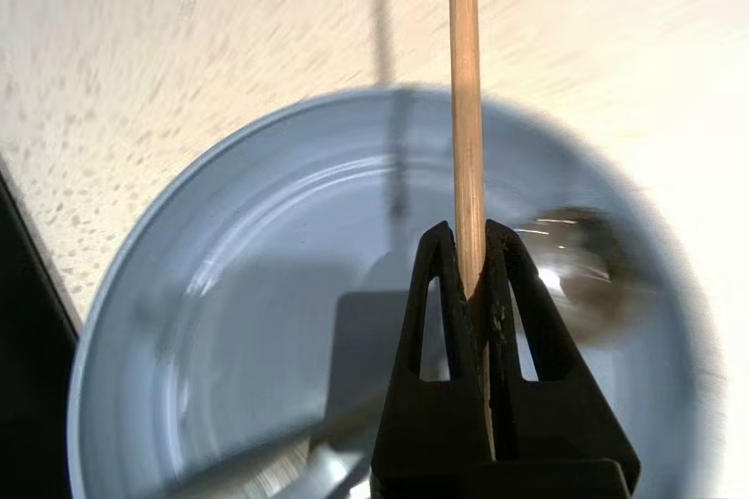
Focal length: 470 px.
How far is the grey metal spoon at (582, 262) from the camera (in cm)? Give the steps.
Real span ≈ 4.8 cm
Edge pixels: (553, 208), (618, 326)
Span in the image = √((618 - 553)² + (326 - 208)²) = 135 px
Distance = focal length · real span / span in the image = 470 · 4.8 / 135 = 16.7 cm
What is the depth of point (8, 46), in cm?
19.8
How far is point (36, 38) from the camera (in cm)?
19.9
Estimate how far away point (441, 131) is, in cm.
17.5
